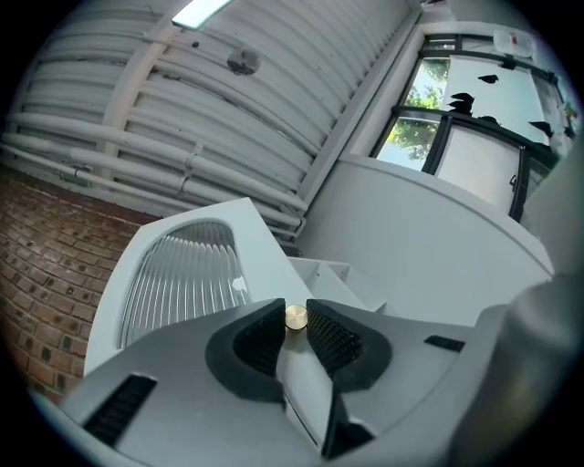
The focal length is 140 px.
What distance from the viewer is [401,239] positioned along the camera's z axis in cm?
76.1

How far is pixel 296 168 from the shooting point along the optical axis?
1419 millimetres

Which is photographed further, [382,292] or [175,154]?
[382,292]

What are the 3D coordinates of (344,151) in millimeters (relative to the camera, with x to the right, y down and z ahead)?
(528, -834, 1289)

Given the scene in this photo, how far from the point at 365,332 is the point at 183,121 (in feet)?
4.693

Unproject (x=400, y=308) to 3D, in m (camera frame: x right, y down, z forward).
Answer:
(0.631, 0.465, 0.639)

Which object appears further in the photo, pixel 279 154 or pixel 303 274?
pixel 279 154

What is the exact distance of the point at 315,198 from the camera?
4.863 ft

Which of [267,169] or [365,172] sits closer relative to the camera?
[365,172]

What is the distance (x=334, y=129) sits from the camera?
1293 mm

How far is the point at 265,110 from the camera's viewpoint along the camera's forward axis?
96.9 centimetres

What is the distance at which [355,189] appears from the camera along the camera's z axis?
3.674 feet

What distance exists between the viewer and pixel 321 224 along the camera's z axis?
132.1 centimetres

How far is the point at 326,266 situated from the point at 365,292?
1.051ft

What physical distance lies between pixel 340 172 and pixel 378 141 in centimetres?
70.3

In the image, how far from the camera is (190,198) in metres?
0.771

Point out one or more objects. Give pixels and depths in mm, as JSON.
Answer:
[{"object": "small brass knob", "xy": [295, 316], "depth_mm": 104}]

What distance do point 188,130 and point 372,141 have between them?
181.2cm
